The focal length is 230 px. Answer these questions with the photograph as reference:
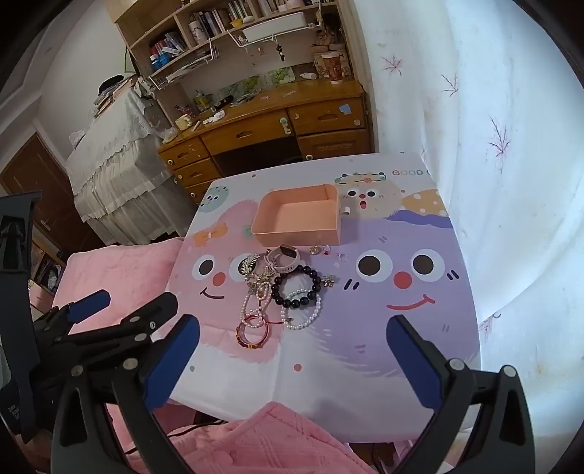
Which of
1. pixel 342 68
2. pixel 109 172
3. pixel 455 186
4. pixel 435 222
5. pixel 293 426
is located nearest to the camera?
pixel 293 426

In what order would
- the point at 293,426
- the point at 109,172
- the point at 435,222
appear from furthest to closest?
the point at 109,172
the point at 435,222
the point at 293,426

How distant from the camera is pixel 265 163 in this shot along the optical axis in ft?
5.08

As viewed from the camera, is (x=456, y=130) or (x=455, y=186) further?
(x=455, y=186)

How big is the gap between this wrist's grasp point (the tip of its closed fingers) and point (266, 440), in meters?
0.19

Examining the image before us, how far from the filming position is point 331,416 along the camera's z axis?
0.26 m

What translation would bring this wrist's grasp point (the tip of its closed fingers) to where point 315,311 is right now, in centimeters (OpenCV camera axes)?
(3.6, 6.6, 23.6)

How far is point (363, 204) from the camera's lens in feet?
1.55

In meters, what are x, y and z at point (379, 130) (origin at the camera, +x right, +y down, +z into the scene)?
(0.266, -0.375, 0.583)

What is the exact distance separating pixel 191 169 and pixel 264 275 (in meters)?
1.11

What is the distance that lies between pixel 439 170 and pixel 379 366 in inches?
16.53

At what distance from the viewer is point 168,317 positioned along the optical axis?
0.443 ft

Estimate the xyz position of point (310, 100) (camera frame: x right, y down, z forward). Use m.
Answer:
(0.075, -0.653, 0.808)

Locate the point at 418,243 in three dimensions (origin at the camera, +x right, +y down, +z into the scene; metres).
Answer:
(0.240, -0.015, 0.381)

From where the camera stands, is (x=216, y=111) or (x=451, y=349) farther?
(x=216, y=111)

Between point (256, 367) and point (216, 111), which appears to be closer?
point (256, 367)

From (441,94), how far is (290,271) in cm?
45.6

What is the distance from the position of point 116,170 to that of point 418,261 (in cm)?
177.1

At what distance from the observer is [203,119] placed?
108.9cm

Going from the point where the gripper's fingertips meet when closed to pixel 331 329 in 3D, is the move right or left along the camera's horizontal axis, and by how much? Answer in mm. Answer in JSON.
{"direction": "right", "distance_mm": 62}

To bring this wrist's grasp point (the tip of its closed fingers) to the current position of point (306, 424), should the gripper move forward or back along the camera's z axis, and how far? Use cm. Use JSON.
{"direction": "forward", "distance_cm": 7.5}

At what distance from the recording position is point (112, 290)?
783 millimetres

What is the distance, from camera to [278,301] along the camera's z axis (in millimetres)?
384

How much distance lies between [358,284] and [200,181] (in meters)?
1.25

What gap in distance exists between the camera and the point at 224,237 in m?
0.54

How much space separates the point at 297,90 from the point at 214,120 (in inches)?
18.02

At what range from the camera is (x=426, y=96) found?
305 mm
